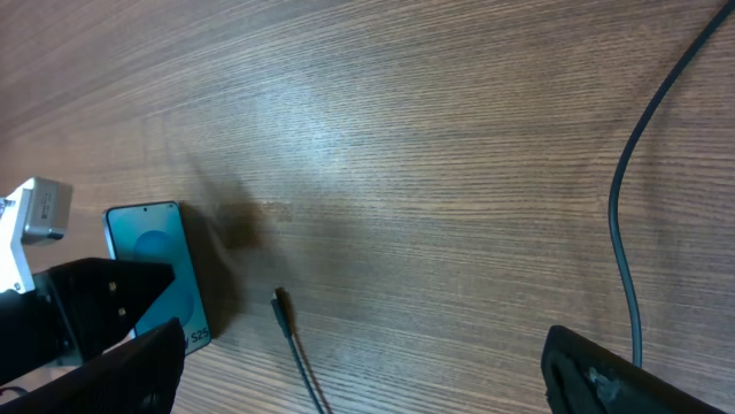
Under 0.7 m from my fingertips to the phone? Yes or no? Yes.
